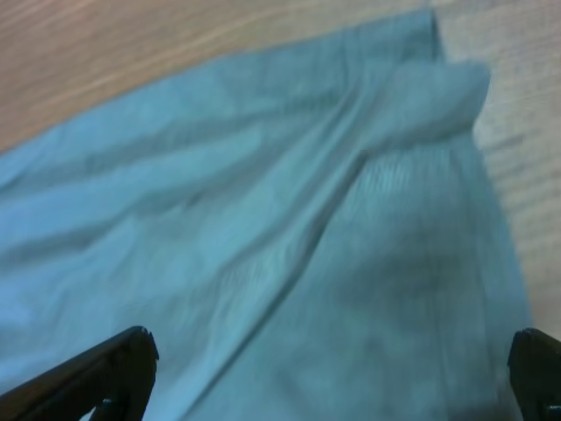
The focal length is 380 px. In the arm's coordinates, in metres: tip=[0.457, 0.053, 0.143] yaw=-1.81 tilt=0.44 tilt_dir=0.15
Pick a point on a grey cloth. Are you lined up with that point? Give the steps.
Grey cloth: at (254, 212)
Going straight down, the gripper lands at: (374, 258)
Gap right in the image ~ -0.082 m
Gap up in the image ~ 0.028 m
Image right, in the arm's axes = (cos(yaw), sin(yaw)) = (cos(-1.81), sin(-1.81)) = (-0.237, -0.972)
Image up, in the arm's axes = (-sin(yaw), cos(yaw)) = (0.972, -0.237)
Move = gap right * image right + gap up * image up = -0.082 * (-0.237, -0.972) + 0.028 * (0.972, -0.237) = (0.047, 0.073) m
Goal = tip + move = (0.457, 0.053) + (0.047, 0.073) = (0.504, 0.126) m
Length of the move = sqrt(0.047**2 + 0.073**2) = 0.087 m
Lined up (within 0.02 m)? 0.087 >= 0.02, so no
